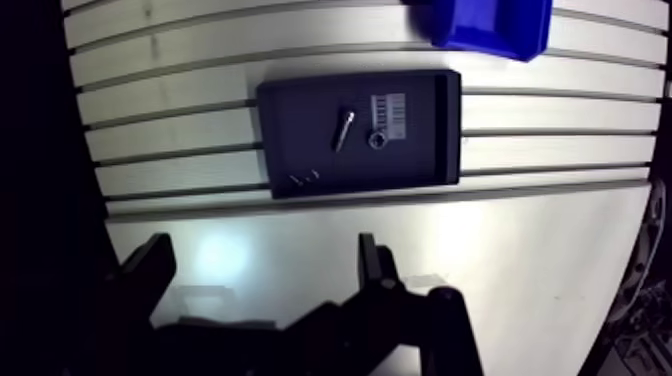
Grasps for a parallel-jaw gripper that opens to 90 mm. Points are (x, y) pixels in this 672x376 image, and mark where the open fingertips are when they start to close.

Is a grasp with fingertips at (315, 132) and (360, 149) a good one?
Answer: Yes

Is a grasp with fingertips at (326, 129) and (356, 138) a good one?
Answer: Yes

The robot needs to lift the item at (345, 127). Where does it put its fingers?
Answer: [[327, 124], [357, 135]]

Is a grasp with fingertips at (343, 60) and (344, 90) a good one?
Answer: Yes

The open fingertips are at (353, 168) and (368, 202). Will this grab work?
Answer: Yes

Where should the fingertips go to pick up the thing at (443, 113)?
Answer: [[357, 61], [359, 86]]

